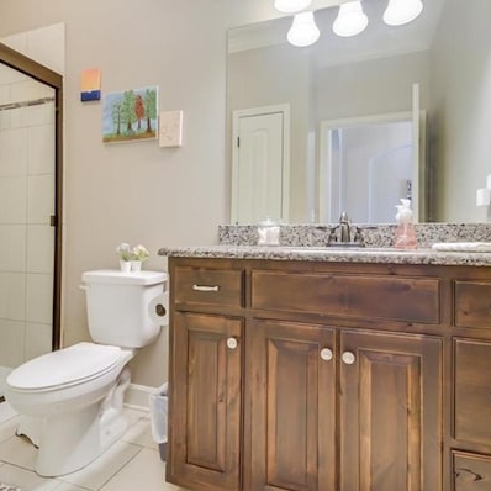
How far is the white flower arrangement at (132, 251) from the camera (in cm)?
177.0
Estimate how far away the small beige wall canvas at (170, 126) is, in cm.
182.3
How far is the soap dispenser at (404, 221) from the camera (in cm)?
138.5
